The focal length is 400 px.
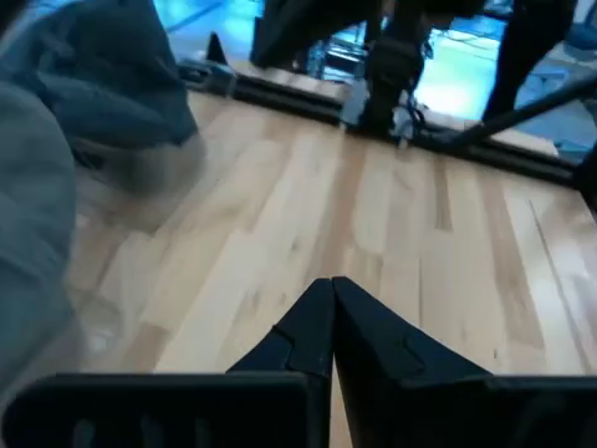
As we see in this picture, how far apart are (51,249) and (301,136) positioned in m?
0.494

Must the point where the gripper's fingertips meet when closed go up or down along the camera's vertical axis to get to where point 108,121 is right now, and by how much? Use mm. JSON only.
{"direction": "up", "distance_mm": 109}

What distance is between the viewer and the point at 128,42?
1.258 feet

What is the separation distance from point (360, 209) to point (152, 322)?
30.3cm

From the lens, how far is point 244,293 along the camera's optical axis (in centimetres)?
39.9

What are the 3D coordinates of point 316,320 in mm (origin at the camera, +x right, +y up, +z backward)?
(3, -19, -78)

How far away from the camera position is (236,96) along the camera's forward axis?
746 millimetres

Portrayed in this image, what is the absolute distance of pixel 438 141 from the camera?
2.280 ft

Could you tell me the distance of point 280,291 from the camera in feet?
1.338

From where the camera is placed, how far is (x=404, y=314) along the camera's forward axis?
0.412m

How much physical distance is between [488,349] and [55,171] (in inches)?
15.73

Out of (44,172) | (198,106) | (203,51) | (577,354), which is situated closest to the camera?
(44,172)

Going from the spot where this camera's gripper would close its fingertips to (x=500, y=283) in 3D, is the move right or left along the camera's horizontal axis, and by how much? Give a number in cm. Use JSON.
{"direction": "right", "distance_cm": 22.9}

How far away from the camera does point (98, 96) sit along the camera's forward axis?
344 millimetres

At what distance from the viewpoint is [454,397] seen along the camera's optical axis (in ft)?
0.134

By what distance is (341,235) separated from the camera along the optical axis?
493 mm

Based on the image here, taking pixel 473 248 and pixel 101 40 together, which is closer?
pixel 101 40

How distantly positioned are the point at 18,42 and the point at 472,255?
533mm

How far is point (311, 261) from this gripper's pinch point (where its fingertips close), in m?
0.341

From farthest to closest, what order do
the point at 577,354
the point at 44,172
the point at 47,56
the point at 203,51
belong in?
the point at 203,51 → the point at 577,354 → the point at 47,56 → the point at 44,172

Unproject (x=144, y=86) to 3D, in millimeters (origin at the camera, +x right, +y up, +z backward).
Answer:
(-156, 139, -407)

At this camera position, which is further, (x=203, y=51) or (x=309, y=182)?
(x=203, y=51)

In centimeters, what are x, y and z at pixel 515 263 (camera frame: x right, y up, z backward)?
(27.5, -5.0, -50.9)

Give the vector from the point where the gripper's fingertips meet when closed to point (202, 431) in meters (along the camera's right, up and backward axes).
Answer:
(-0.019, 0.002, 0.074)

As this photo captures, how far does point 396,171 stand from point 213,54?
467mm

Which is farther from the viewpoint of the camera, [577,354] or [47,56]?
[577,354]
